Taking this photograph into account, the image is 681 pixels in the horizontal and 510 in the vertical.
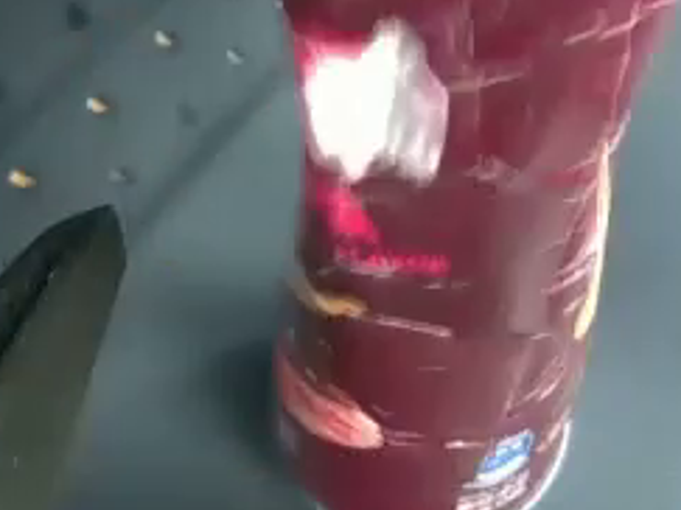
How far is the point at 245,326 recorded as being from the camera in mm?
226

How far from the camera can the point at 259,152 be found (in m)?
0.262

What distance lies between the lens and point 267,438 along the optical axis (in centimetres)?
20.7

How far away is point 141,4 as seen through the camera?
21.9 cm

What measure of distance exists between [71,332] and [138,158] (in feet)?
0.423

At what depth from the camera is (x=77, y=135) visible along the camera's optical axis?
0.216 metres

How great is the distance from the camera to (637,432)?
0.202m

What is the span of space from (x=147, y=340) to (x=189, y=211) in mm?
41

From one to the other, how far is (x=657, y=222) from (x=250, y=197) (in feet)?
0.355

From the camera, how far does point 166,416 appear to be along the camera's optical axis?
21.0cm

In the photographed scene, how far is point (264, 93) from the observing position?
0.273 m

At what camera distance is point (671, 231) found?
0.239 m

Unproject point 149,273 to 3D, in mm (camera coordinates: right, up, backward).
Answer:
(-47, -5, -236)

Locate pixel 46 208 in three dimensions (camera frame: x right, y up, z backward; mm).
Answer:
(-65, 10, -214)

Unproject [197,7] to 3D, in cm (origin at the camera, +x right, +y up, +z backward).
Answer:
(-3.5, 6.1, -23.7)

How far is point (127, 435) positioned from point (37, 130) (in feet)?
0.226
